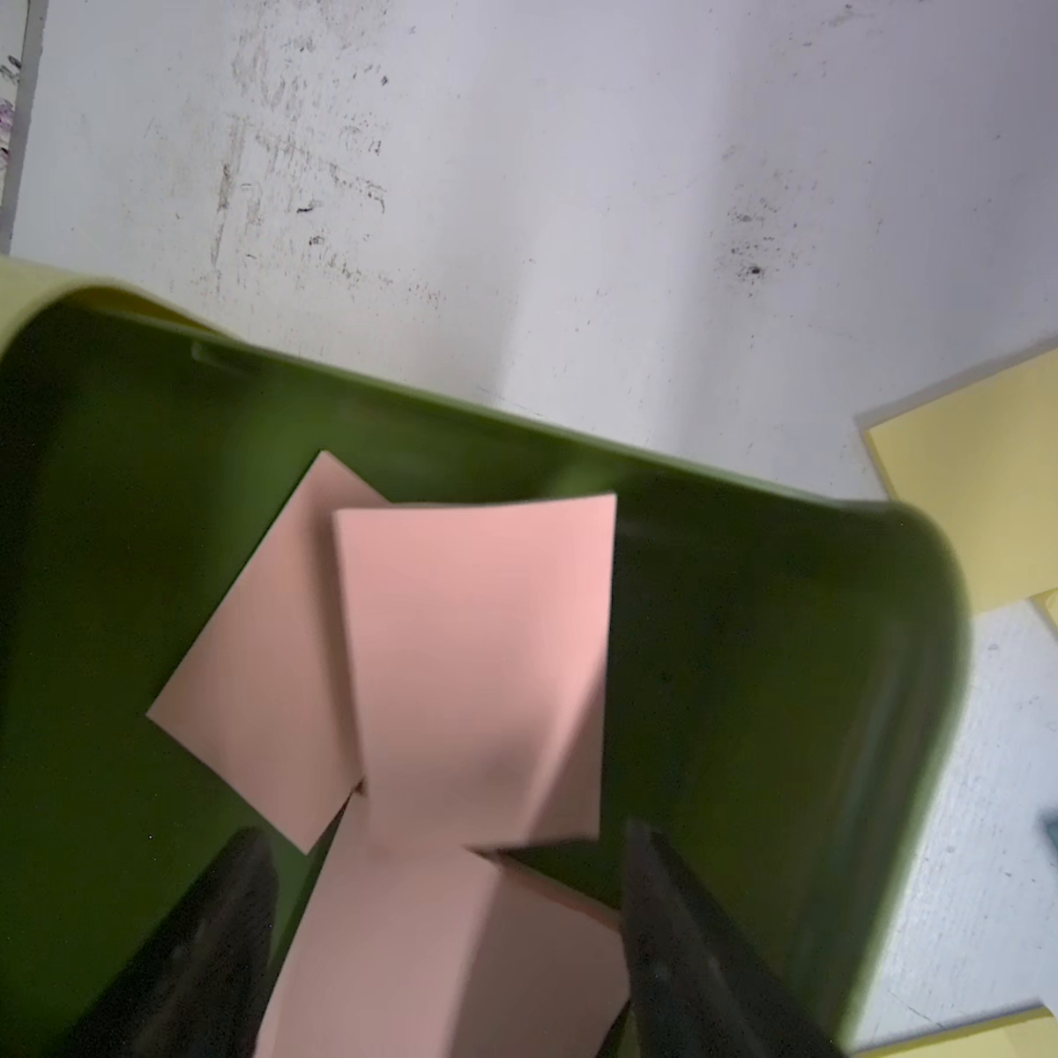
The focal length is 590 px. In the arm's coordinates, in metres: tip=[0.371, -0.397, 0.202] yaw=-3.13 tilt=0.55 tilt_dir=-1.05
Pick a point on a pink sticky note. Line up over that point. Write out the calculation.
Pink sticky note: at (446, 729)
Spot straight below the gripper: (511, 768)
Gap right in the image ≈ -0.014 m
Gap up in the image ≈ 0.008 m
Image right, in the arm's axes = (cos(yaw), sin(yaw)) = (cos(-3.13), sin(-3.13)) = (-1.000, -0.012)
Image up, in the arm's axes = (-sin(yaw), cos(yaw)) = (0.012, -1.000)
Move = gap right · image right + gap up · image up = -0.014 · (-1.000, -0.012) + 0.008 · (0.012, -1.000) = (0.014, -0.008) m
Goal = tip + move = (0.371, -0.397) + (0.014, -0.008) = (0.385, -0.405) m
Distance to move = √(0.014² + (-0.008)²) = 0.016 m
Lined up before the move (within 0.02 m)? 0.016 < 0.02, so yes
